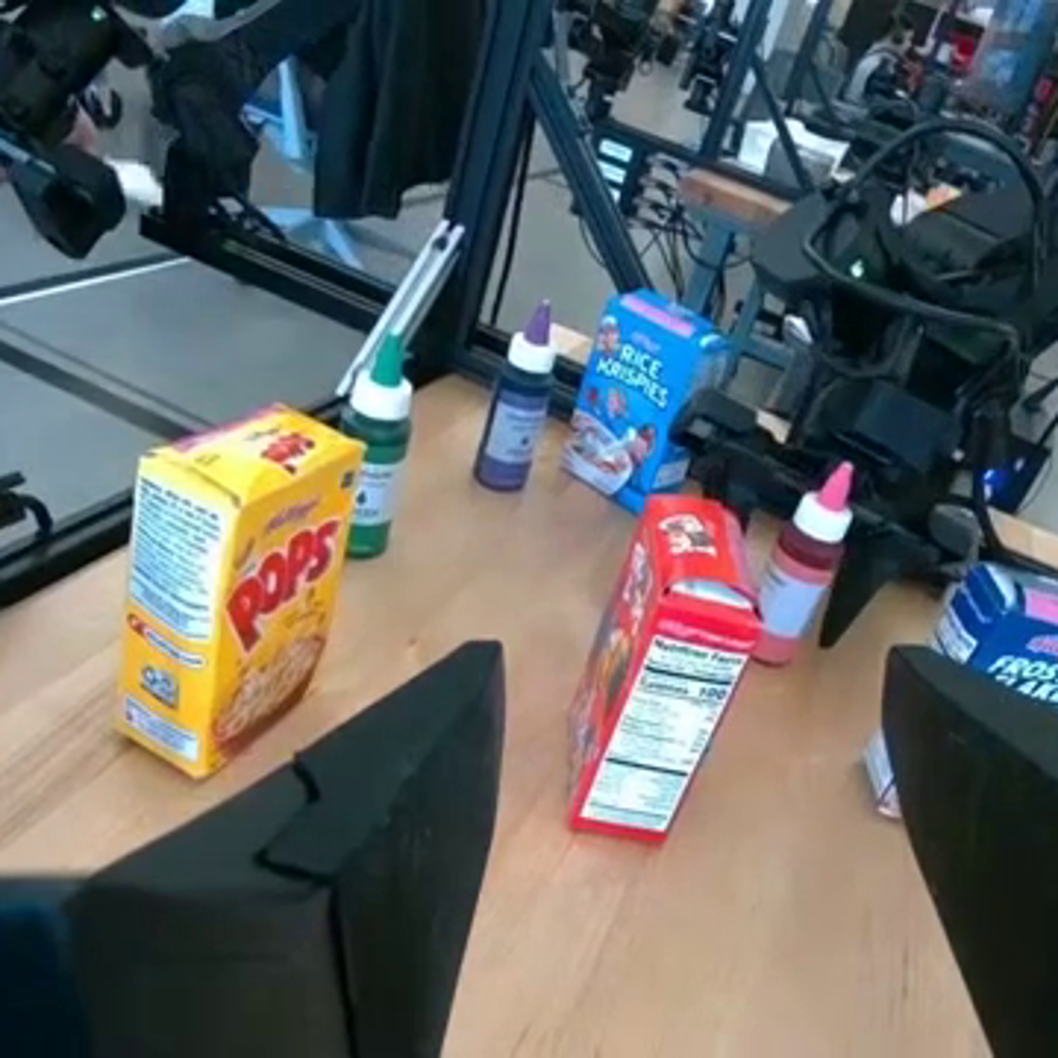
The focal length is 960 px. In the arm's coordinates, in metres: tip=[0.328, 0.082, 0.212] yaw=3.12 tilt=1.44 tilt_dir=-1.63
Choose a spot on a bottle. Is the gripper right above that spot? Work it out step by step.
Bottle: pixel (806, 553)
Spot straight below the gripper: below the picture
Gap right in the picture: about 0.134 m
Gap up in the picture: about 0.341 m
Picture right, in the arm's axes = (cos(yaw), sin(yaw)) = (cos(3.12), sin(3.12)) = (-1.000, 0.022)
Picture up, in the arm's axes = (-sin(yaw), cos(yaw)) = (-0.022, -1.000)
Move = gap right * picture right + gap up * picture up = 0.134 * (-1.000, 0.022) + 0.341 * (-0.022, -1.000) = (-0.142, -0.338) m
Goal = tip + move = (0.328, 0.082) + (-0.142, -0.338) = (0.186, -0.256) m
Distance to move = sqrt((-0.142)^2 + (-0.338)^2) = 0.367 m
Lined up (within 0.02 m)? 0.367 >= 0.02, so no
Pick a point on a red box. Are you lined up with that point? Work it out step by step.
Red box: pixel (674, 642)
Spot straight below the gripper: below the picture
Gap right in the picture: about 0.045 m
Gap up in the picture: about 0.189 m
Picture right, in the arm's axes = (cos(yaw), sin(yaw)) = (cos(3.12), sin(3.12)) = (-1.000, 0.022)
Picture up, in the arm's axes = (-sin(yaw), cos(yaw)) = (-0.022, -1.000)
Move = gap right * picture right + gap up * picture up = 0.045 * (-1.000, 0.022) + 0.189 * (-0.022, -1.000) = (-0.049, -0.188) m
Goal = tip + move = (0.328, 0.082) + (-0.049, -0.188) = (0.279, -0.106) m
Distance to move = sqrt((-0.049)^2 + (-0.188)^2) = 0.194 m
Lined up (within 0.02 m)? 0.194 >= 0.02, so no
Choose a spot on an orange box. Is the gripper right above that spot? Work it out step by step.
Orange box: pixel (245, 489)
Spot straight below the gripper: below the picture
Gap right in the picture: about -0.106 m
Gap up in the picture: about 0.185 m
Picture right, in the arm's axes = (cos(yaw), sin(yaw)) = (cos(3.12), sin(3.12)) = (-1.000, 0.022)
Picture up, in the arm's axes = (-sin(yaw), cos(yaw)) = (-0.022, -1.000)
Move = gap right * picture right + gap up * picture up = -0.106 * (-1.000, 0.022) + 0.185 * (-0.022, -1.000) = (0.102, -0.187) m
Goal = tip + move = (0.328, 0.082) + (0.102, -0.187) = (0.430, -0.105) m
Distance to move = sqrt(0.102^2 + (-0.187)^2) = 0.213 m
Lined up (within 0.02 m)? 0.213 >= 0.02, so no
